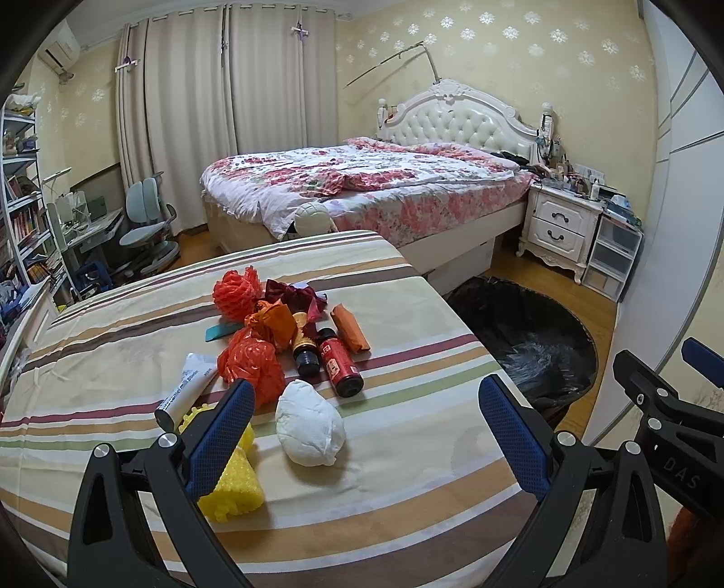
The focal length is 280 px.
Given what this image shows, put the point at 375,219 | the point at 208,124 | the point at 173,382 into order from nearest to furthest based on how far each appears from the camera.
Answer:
the point at 173,382
the point at 375,219
the point at 208,124

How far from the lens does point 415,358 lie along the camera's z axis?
250 millimetres

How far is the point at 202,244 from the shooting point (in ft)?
7.305

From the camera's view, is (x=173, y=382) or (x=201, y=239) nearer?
(x=173, y=382)

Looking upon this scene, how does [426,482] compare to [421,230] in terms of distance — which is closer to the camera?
[426,482]

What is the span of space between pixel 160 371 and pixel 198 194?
2.798m

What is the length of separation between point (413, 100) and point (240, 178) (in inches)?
81.71

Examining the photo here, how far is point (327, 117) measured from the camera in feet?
9.083

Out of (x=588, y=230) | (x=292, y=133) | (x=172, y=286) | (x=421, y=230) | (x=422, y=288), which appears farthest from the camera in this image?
(x=292, y=133)

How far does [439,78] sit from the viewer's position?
75.54 inches

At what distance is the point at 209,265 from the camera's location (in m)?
0.426

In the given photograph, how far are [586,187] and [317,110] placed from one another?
2864 millimetres

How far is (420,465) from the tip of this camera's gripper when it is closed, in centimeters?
9.2

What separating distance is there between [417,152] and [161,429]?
2.198 m

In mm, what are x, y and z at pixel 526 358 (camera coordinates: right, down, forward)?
(295, 100, 442)

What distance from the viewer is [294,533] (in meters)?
0.124

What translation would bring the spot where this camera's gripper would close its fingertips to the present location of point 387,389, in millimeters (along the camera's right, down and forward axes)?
(18, 35, 90)

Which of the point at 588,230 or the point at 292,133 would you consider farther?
the point at 292,133

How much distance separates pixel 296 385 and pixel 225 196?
1.215m

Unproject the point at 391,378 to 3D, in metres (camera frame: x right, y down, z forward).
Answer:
(0.022, 0.063, 0.230)

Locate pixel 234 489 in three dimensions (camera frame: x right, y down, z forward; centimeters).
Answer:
(-7.5, 10.6, 11.9)

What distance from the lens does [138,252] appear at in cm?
197.2

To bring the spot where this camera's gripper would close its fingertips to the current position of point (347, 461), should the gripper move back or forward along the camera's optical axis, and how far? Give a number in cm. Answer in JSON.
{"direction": "forward", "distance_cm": 3.9}

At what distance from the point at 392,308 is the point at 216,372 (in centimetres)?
19.8

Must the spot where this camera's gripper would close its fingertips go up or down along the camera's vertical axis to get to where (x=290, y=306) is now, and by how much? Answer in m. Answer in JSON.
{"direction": "up", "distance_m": 0.033}

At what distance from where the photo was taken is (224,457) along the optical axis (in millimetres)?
75

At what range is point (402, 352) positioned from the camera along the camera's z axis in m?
0.257
